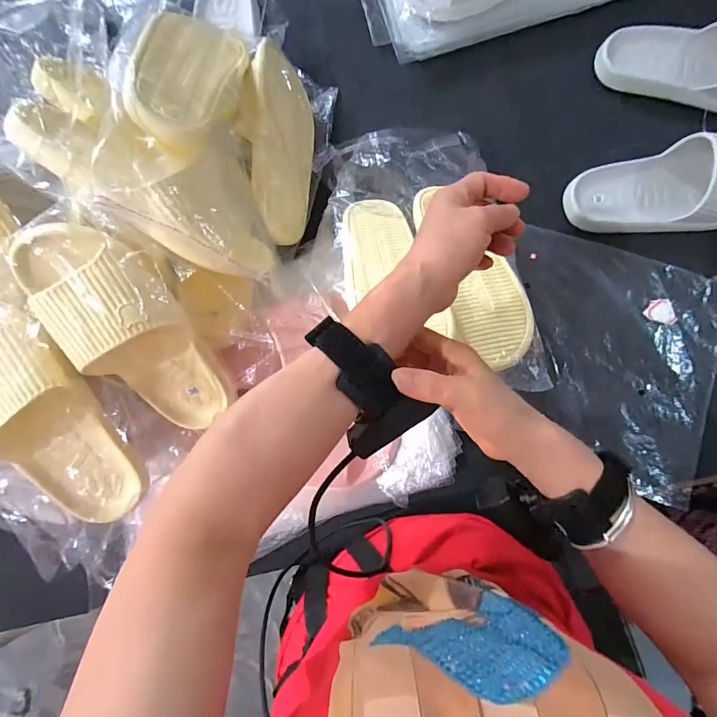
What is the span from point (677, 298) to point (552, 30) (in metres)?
0.418

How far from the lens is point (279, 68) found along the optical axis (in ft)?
1.637

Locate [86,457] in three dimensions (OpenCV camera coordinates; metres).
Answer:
(-0.269, 0.098, 0.411)

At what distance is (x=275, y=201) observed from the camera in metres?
0.495

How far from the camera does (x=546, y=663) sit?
0.181 metres

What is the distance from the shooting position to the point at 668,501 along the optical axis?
0.475 m

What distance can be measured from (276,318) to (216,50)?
30.9cm

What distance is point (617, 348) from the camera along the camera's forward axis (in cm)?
50.6

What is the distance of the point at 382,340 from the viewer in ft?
0.820

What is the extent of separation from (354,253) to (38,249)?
11.88 inches

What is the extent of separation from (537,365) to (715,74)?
1.479 feet

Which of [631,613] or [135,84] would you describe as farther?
[135,84]

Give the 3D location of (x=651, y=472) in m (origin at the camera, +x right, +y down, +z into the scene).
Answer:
(0.351, 0.136, 0.486)

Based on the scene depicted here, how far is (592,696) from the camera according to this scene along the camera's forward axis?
6.58 inches

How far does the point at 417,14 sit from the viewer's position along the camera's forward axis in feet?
1.830

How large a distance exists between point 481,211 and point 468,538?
296mm

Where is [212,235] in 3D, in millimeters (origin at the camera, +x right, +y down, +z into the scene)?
(-139, -117, 391)

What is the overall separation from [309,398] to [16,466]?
34.1 centimetres

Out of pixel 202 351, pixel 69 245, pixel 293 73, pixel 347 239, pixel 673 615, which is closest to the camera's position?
pixel 673 615

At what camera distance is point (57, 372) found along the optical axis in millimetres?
368

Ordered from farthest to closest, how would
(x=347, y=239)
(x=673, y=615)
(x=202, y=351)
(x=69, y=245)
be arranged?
(x=347, y=239)
(x=202, y=351)
(x=69, y=245)
(x=673, y=615)

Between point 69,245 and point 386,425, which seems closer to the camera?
point 386,425

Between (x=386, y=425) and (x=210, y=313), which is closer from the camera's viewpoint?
(x=386, y=425)
